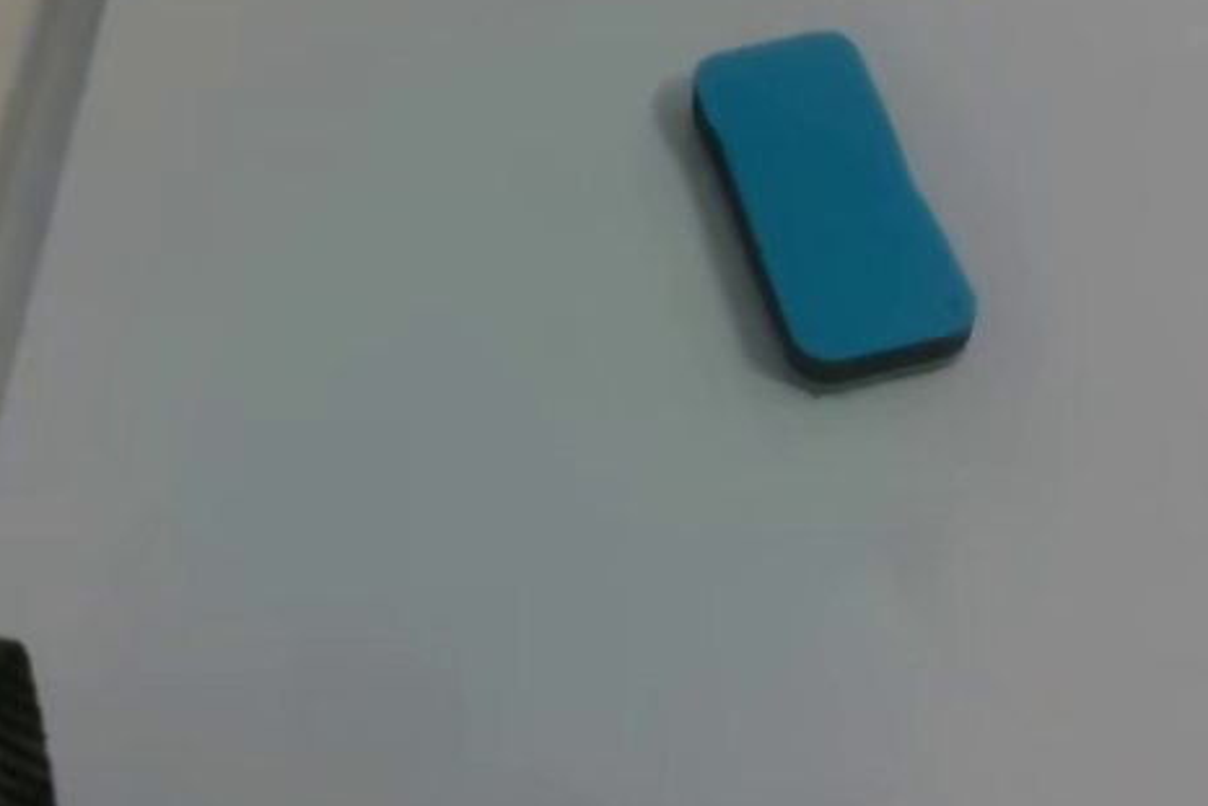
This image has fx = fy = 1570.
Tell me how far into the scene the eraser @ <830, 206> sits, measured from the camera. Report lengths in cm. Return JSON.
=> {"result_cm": 42.5}
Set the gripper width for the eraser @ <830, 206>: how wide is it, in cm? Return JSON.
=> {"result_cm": 5.0}
